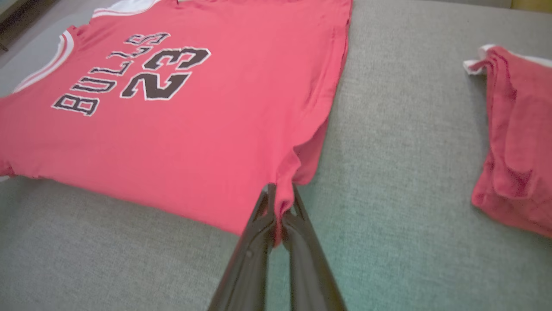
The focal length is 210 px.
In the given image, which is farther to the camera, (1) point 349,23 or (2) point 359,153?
(1) point 349,23

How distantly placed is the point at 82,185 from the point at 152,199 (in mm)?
67

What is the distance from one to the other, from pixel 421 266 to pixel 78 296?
0.856 feet

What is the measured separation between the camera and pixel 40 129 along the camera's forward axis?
0.676 feet

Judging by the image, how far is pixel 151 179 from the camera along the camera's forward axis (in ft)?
0.542

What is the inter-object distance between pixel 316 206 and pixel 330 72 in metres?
0.124

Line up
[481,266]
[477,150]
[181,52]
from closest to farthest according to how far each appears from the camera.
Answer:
[481,266], [477,150], [181,52]

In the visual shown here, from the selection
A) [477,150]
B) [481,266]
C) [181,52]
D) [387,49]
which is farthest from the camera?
[181,52]

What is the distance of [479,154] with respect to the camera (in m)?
0.151

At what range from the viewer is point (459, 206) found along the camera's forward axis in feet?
0.457

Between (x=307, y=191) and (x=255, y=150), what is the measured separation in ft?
0.165

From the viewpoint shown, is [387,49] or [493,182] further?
[387,49]

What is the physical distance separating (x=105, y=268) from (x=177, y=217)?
2.90 inches

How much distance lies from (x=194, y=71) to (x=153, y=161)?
109mm

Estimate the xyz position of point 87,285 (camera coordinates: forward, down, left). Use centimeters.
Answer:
(16.8, 9.2, 15.6)

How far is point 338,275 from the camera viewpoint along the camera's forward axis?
0.448ft

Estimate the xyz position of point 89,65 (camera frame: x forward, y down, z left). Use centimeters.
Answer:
(26.4, -13.9, 24.1)

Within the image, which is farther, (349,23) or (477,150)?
(349,23)

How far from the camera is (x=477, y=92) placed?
0.173m

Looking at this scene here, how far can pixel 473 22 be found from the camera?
219 millimetres

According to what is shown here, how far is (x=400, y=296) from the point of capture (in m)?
0.128

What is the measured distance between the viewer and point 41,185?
211 mm

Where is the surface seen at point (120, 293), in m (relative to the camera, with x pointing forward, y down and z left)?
(0.161, 0.093, 0.121)
